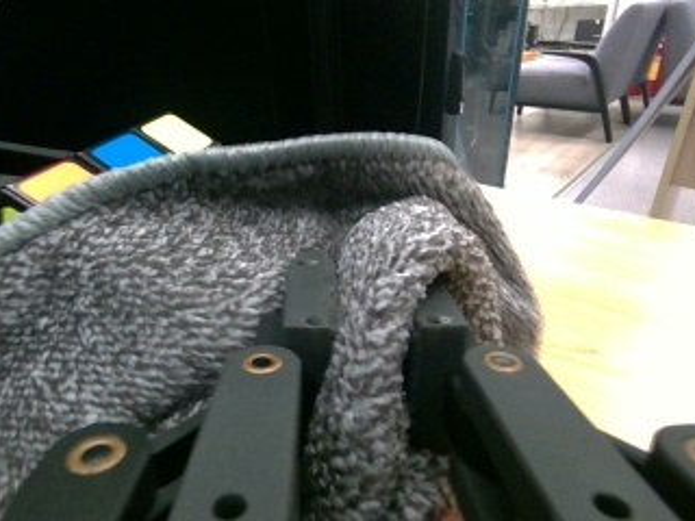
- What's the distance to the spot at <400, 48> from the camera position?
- It's roughly 138 cm from the lens.
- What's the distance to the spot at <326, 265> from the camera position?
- It's roughly 9 cm from the lens.
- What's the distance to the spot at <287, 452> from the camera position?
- It's roughly 5 cm from the lens.
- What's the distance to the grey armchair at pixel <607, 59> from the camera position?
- It's roughly 288 cm from the lens.
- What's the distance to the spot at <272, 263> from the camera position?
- It's roughly 10 cm from the lens.
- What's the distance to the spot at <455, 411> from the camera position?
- It's roughly 7 cm from the lens.
